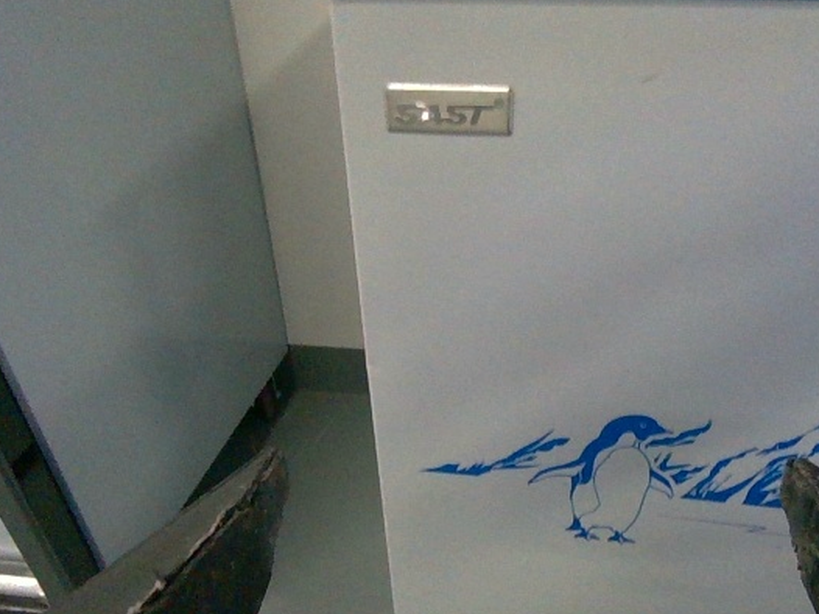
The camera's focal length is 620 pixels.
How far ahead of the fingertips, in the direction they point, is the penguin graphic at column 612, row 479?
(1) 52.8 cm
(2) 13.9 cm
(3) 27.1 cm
3
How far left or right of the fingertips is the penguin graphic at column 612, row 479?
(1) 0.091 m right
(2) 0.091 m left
1
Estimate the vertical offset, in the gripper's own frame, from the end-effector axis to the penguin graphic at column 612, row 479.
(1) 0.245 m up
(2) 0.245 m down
2
